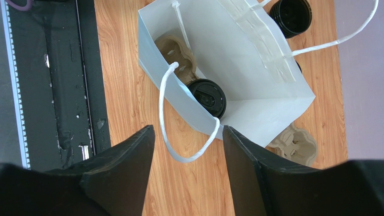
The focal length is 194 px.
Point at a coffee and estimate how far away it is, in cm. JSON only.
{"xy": [207, 96], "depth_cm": 37.8}
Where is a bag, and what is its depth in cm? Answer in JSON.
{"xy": [234, 59], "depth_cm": 32.9}
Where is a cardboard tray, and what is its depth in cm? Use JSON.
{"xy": [173, 51], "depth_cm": 41.5}
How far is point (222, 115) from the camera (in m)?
0.381
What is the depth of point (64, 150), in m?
0.404
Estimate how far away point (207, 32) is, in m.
0.319
